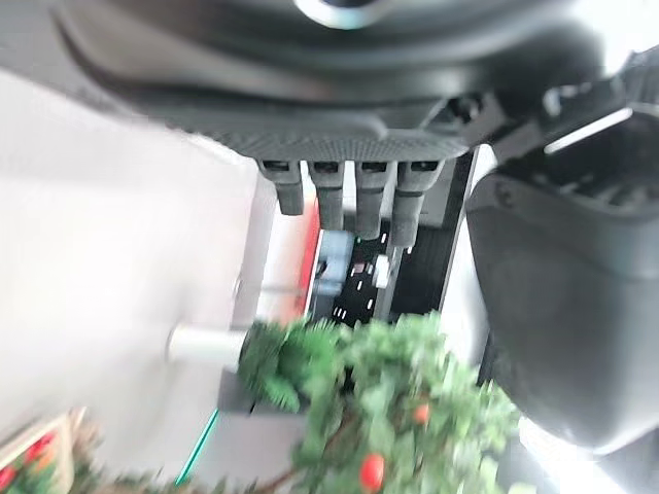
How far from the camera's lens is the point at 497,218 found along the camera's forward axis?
0.250 feet

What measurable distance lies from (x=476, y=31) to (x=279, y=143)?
49mm

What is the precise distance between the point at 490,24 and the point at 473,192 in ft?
0.129

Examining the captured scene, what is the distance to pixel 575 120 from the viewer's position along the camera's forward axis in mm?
61

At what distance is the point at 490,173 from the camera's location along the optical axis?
0.074 meters

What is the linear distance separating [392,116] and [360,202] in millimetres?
104

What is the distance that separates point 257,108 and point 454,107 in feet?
0.131

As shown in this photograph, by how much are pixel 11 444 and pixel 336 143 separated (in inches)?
53.44

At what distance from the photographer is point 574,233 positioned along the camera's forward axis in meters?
0.061

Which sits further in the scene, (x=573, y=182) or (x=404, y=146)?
(x=404, y=146)

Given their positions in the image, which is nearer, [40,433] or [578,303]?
[578,303]

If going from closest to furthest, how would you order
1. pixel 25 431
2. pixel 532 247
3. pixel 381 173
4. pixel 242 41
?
pixel 242 41 → pixel 532 247 → pixel 381 173 → pixel 25 431

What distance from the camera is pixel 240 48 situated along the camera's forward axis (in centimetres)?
5.1

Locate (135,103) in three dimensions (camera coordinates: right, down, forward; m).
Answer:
(-0.040, -0.030, 0.060)

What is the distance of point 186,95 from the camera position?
0.189ft

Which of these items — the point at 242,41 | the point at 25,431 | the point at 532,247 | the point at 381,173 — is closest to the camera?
the point at 242,41

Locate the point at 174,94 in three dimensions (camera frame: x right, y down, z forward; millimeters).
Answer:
(-32, -30, 58)

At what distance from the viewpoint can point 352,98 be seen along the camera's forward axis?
5.9 cm

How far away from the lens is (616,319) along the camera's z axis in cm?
6.1

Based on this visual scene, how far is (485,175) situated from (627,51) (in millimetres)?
31

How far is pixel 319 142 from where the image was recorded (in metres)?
0.078

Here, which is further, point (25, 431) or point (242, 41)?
point (25, 431)

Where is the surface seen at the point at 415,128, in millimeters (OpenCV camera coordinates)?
(15, -29, 69)
